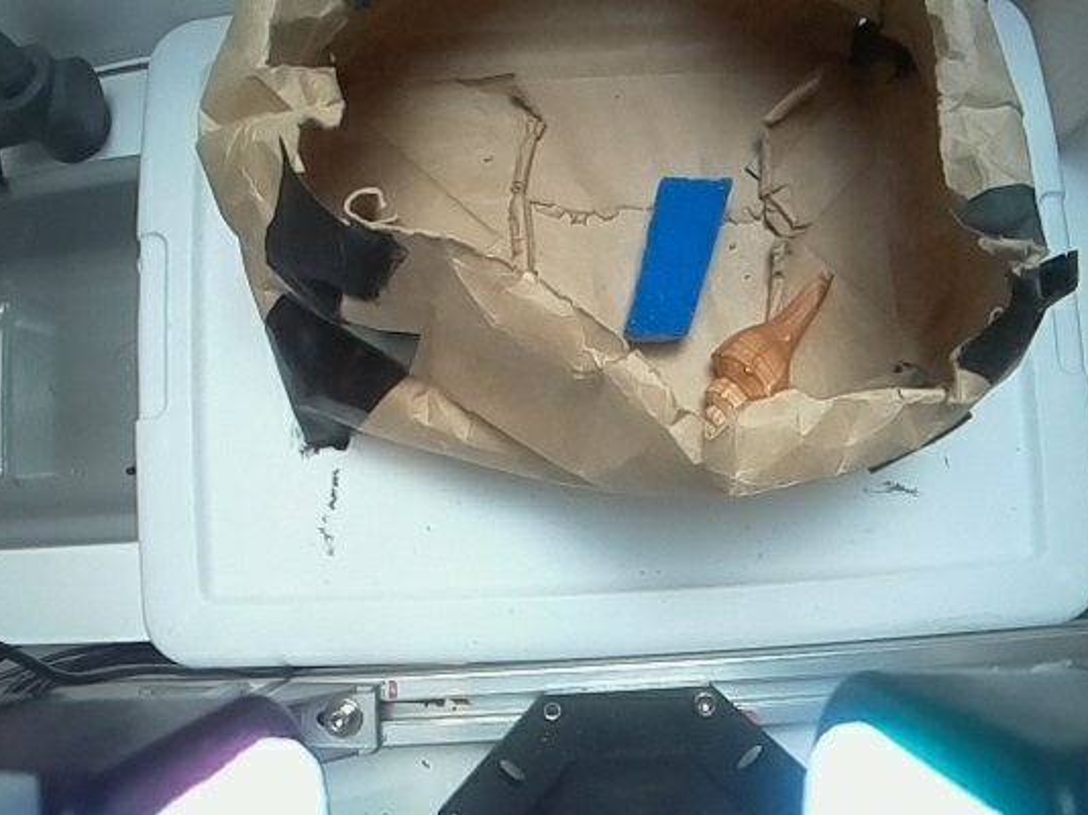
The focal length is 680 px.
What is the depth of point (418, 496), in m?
0.303
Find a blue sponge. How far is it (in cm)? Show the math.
Location: (691, 204)
Edges: (658, 341), (696, 181)
Size in pixels = sqrt((696 - 658)^2 + (341 - 181)^2) = 164 px
Real size ≈ 7.0 cm
Depth = focal length * real size / size in pixels = 680 * 7.0 / 164 = 29.0 cm
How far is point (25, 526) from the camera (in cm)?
32.6
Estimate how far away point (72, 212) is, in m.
0.327
